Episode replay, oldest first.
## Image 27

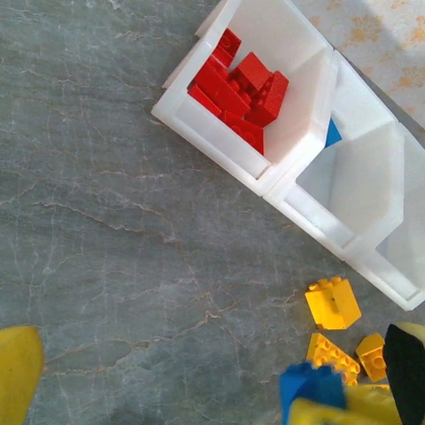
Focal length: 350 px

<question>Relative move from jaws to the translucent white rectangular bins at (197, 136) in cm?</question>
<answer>About 1.2 cm to the left, 0.6 cm up and 20.7 cm forward.</answer>
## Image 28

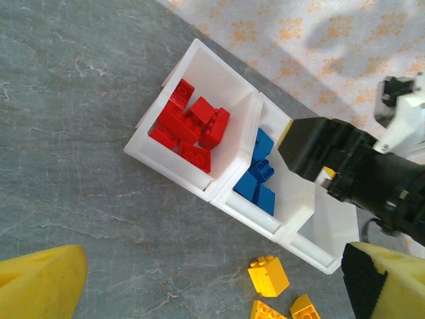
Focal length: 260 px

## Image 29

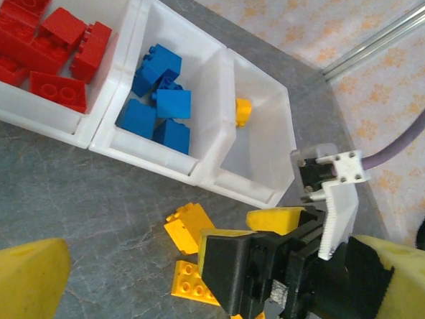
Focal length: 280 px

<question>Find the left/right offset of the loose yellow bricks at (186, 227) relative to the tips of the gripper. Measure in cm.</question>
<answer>I'd say 1.9 cm to the left.</answer>
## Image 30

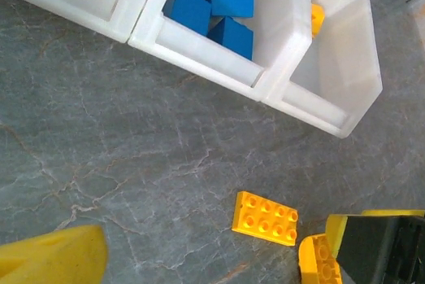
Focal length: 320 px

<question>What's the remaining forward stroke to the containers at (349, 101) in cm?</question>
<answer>Close to 26.0 cm.</answer>
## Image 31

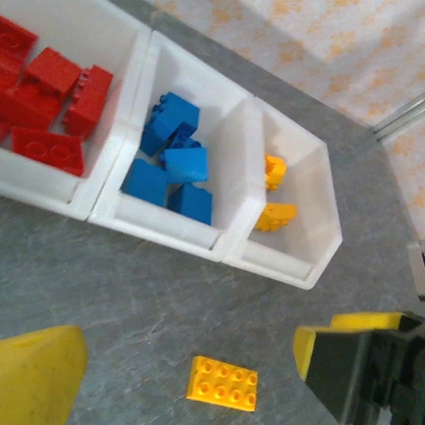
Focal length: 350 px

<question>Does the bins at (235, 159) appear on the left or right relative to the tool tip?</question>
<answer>Confirmed: left.</answer>
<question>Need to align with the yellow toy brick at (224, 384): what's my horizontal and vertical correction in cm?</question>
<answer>That's 2.4 cm to the left and 18.2 cm down.</answer>
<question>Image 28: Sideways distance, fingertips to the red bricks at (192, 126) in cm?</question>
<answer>It's 2.8 cm to the left.</answer>
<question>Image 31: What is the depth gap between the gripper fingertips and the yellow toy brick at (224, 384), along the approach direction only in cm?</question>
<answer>12.9 cm.</answer>
